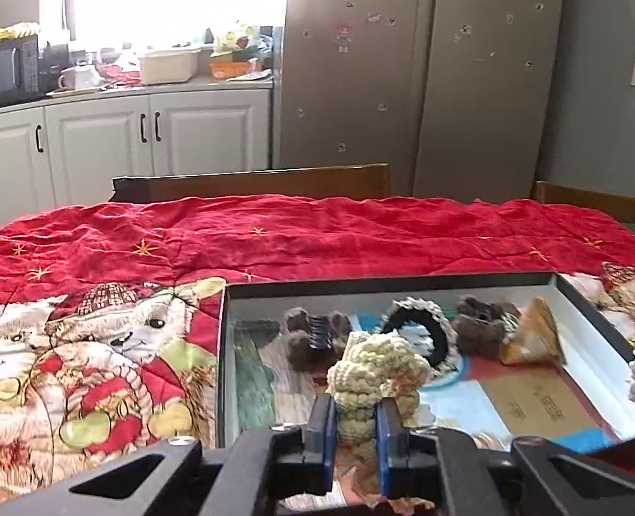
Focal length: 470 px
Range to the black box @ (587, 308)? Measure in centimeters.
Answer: 37.7 cm
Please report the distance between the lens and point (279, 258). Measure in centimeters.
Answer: 50.0 cm
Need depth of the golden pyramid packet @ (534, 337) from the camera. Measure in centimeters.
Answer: 34.2 cm
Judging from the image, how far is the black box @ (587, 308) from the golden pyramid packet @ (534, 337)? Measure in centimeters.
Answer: 8.5 cm
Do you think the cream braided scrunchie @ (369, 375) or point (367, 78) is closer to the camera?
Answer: the cream braided scrunchie @ (369, 375)
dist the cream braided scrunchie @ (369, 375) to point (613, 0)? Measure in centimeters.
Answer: 158.4 cm
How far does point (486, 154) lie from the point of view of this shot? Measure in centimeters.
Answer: 149.7 cm
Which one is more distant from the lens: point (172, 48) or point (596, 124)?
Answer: point (172, 48)
